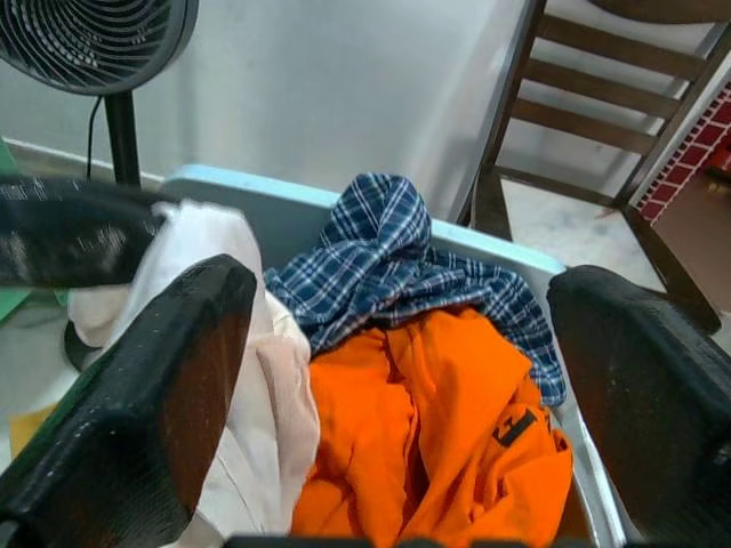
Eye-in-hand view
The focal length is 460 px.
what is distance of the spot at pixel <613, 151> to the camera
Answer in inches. 40.5 inches.
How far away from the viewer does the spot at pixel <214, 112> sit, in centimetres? 109.2 centimetres.
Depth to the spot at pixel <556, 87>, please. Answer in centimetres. 90.6 centimetres.
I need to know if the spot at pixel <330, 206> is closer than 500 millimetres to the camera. Yes.
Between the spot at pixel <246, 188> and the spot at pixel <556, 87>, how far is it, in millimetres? 776 millimetres.
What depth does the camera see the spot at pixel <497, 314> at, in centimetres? 34.5 centimetres.
